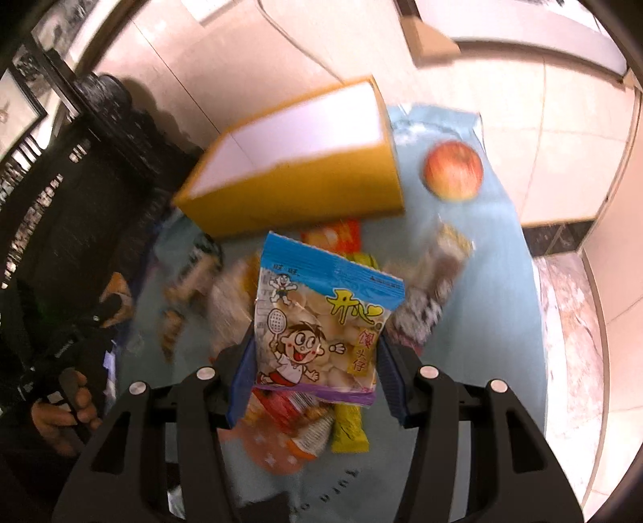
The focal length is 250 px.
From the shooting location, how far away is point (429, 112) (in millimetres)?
364

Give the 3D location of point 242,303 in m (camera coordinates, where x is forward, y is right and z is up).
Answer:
(0.251, -0.081, -0.043)

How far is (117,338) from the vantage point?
37.9 centimetres

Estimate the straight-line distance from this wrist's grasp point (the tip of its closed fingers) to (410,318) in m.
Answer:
0.112

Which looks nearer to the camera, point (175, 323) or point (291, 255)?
point (291, 255)

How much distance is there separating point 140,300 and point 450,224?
0.598m

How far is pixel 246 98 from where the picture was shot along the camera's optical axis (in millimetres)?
440

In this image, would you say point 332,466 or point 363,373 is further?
point 332,466

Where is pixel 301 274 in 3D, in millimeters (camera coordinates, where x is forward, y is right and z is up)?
(97, -7, -5)

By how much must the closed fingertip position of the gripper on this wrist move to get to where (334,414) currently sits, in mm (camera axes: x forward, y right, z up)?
(68, 13, -103)

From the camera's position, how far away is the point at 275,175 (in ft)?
0.878

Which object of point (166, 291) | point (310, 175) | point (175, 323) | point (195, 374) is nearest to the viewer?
point (195, 374)

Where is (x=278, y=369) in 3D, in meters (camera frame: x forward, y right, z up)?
(0.098, -0.018, -0.046)

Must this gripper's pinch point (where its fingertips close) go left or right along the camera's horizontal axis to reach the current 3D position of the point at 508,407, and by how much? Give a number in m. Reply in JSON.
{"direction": "right", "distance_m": 0.058}

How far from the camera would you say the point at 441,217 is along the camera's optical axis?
0.920 feet

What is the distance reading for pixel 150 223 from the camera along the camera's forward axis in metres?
0.503

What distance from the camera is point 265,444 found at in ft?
0.727

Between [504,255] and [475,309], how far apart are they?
0.075 metres

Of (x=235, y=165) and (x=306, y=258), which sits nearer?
(x=306, y=258)

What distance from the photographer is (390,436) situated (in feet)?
0.601

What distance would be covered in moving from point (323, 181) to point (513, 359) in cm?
27.7

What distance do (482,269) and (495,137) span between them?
44.7 cm

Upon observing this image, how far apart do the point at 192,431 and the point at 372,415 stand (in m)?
0.204

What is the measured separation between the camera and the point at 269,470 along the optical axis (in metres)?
0.202

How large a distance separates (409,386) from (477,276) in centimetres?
21.0

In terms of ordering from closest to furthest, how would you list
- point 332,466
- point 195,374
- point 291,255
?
1. point 195,374
2. point 291,255
3. point 332,466

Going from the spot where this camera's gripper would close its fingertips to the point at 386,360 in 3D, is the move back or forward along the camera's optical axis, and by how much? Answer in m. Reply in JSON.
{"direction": "back", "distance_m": 0.041}
